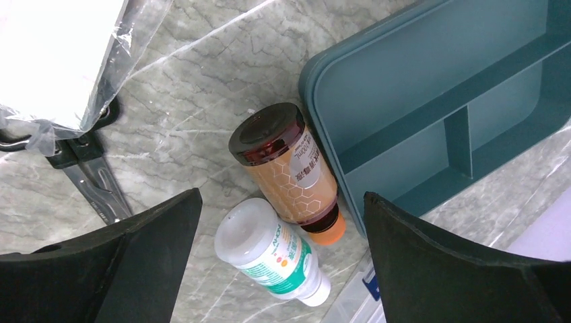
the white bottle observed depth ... 6.8in
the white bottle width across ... 1.6in
